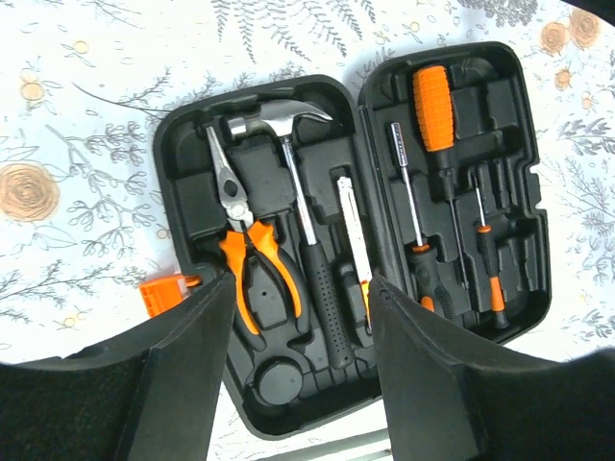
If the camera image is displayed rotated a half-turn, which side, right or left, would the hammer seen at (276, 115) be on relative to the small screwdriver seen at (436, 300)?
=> Right.
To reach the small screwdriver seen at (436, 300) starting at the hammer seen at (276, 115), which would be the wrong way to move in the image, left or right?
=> Left.
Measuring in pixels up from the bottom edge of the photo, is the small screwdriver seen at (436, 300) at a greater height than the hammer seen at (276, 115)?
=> No.
